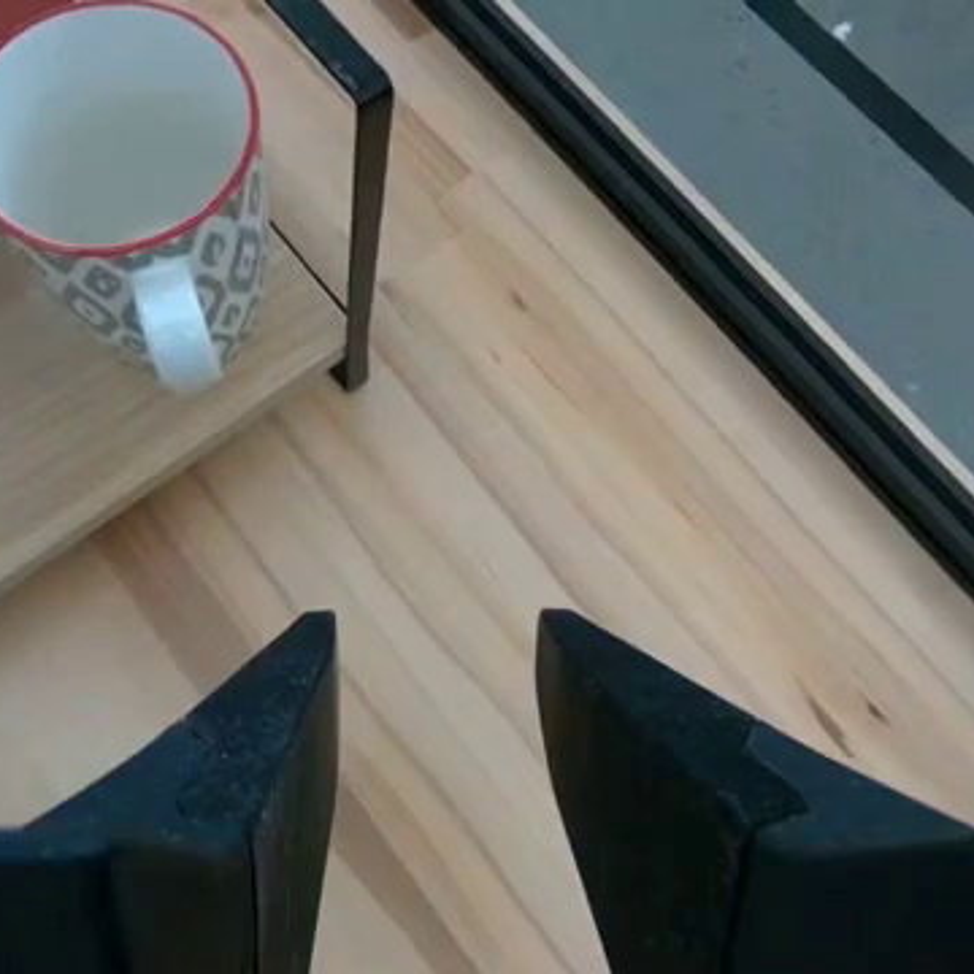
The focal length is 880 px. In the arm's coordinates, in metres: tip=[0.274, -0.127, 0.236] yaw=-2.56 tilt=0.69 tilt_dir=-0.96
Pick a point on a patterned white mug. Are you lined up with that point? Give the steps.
Patterned white mug: at (109, 133)
Where the gripper would land if lowered straight down: (405, 748)
Offset right in the image ~ -0.094 m
Offset up in the image ~ 0.177 m
Image right, in the arm's axes = (cos(yaw), sin(yaw)) = (cos(-2.56), sin(-2.56)) = (-0.836, -0.549)
Image up, in the arm's axes = (-sin(yaw), cos(yaw)) = (0.549, -0.836)
Move = offset right * image right + offset up * image up = -0.094 * (-0.836, -0.549) + 0.177 * (0.549, -0.836) = (0.176, -0.096) m
New position = tip + move = (0.274, -0.127) + (0.176, -0.096) = (0.450, -0.223) m
Distance to move = sqrt(0.176**2 + (-0.096)**2) = 0.200 m
Lined up (within 0.02 m)? 0.200 >= 0.02, so no
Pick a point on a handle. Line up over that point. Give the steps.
Handle: at (163, 285)
Where the gripper would land if lowered straight down: (405, 748)
Offset right in the image ~ -0.068 m
Offset up in the image ~ 0.113 m
Image right, in the arm's axes = (cos(yaw), sin(yaw)) = (cos(-2.56), sin(-2.56)) = (-0.836, -0.549)
Image up, in the arm's axes = (-sin(yaw), cos(yaw)) = (0.549, -0.836)
Move = offset right * image right + offset up * image up = -0.068 * (-0.836, -0.549) + 0.113 * (0.549, -0.836) = (0.119, -0.057) m
New position = tip + move = (0.274, -0.127) + (0.119, -0.057) = (0.393, -0.184) m
Distance to move = sqrt(0.119**2 + (-0.057)**2) = 0.132 m
Lined up before moving (within 0.02 m)? 0.132 >= 0.02, so no
